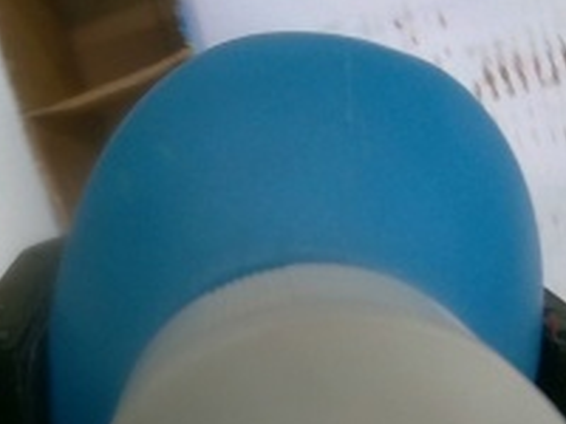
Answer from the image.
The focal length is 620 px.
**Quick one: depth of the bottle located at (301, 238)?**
8.3 cm

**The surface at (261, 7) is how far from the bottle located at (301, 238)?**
42.2 cm

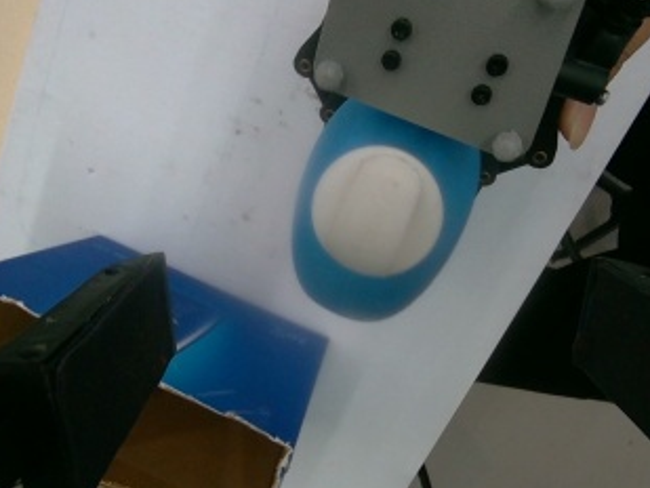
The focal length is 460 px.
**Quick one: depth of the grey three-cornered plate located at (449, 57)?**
10.0 cm

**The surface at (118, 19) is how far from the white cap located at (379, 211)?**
39.4 cm

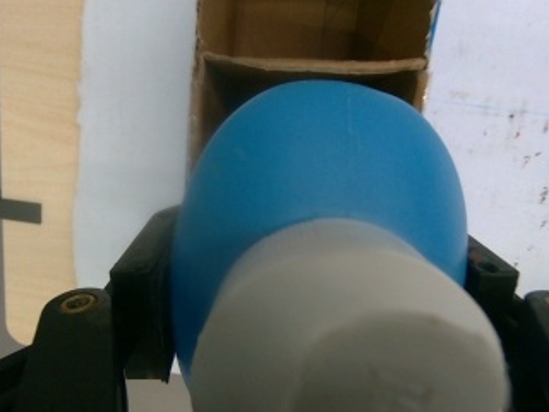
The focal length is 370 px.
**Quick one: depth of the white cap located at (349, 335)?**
4.9 cm

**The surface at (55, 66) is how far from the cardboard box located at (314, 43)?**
23.2 cm

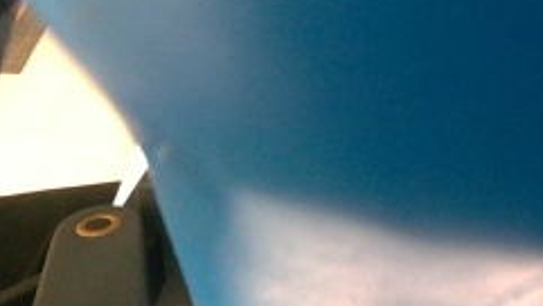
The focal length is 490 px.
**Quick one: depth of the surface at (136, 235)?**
7.7 cm

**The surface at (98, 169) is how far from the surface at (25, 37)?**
58.2 cm

